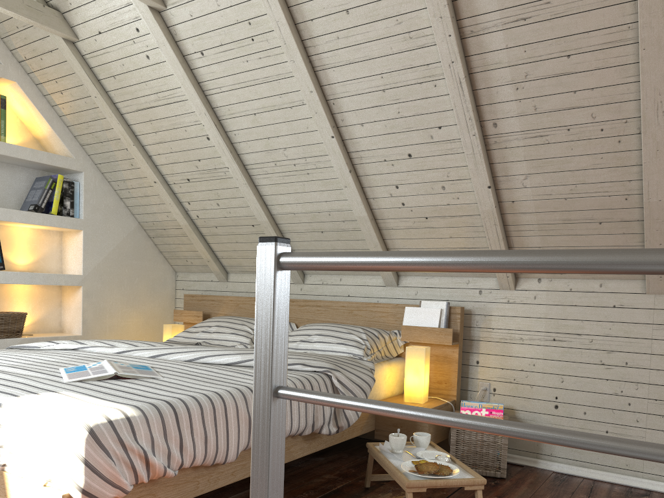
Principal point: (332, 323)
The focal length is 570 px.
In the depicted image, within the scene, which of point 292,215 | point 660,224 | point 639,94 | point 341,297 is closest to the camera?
point 639,94

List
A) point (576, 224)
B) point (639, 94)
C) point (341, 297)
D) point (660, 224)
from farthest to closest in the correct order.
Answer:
point (341, 297), point (576, 224), point (660, 224), point (639, 94)

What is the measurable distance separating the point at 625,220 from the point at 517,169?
1.48 feet

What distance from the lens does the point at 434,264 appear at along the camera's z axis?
0.61 m

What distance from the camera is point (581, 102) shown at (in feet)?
6.24

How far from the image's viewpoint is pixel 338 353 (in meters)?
2.64

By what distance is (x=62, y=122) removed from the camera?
10.3 ft

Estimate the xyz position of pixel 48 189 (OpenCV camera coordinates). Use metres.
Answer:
(-1.56, -0.74, 3.14)

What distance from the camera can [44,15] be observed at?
2.49m

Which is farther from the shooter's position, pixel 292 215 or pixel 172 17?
pixel 292 215

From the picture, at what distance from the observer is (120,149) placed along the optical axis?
3116 millimetres

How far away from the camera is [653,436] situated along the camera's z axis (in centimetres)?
233

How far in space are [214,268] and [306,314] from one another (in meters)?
0.78

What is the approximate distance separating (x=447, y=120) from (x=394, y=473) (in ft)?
4.31

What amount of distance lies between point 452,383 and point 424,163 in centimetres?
102

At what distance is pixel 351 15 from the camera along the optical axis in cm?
201

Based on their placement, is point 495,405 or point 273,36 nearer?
point 273,36

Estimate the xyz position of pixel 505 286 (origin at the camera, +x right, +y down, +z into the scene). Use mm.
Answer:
(800, -167, 2630)

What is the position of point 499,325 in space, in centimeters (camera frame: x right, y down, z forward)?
(78, 1, 266)

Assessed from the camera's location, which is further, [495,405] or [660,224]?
[495,405]

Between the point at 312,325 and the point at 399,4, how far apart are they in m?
1.49

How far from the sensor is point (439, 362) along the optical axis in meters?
2.72

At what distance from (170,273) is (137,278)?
266mm
